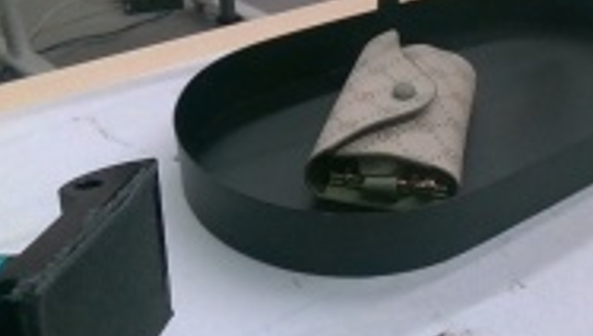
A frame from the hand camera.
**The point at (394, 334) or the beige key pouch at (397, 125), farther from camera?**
The beige key pouch at (397, 125).

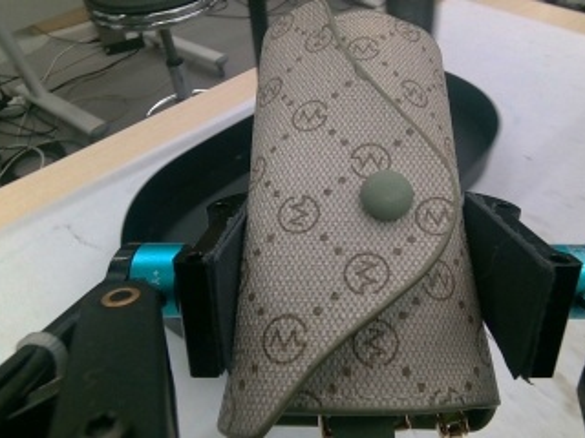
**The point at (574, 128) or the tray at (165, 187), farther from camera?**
The point at (574, 128).

